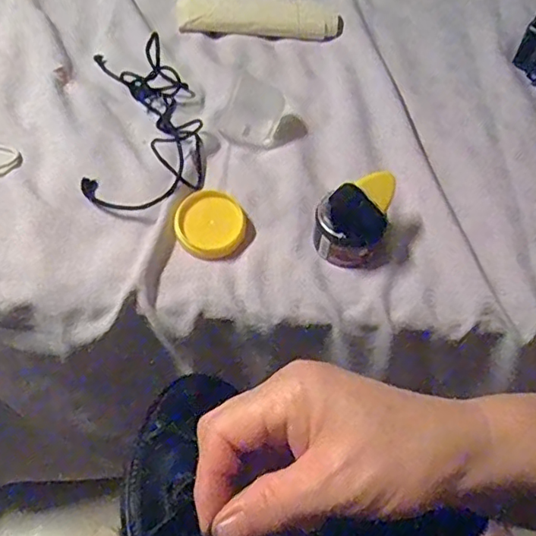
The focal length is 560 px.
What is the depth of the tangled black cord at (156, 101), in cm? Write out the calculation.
Edge pixels: (152, 32), (151, 207)
Actual size ≈ 16.2 cm
Apparent size = sqrt((152 - 151)^2 + (207 - 32)^2) = 175 px
Depth = focal length * actual size / apparent size = 560 * 16.2 / 175 = 51.8 cm
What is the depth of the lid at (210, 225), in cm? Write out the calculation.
Edge pixels: (173, 225), (248, 225)
Actual size ≈ 6.0 cm
Apparent size = 248 - 173 = 75 px
Depth = focal length * actual size / apparent size = 560 * 6.0 / 75 = 44.8 cm
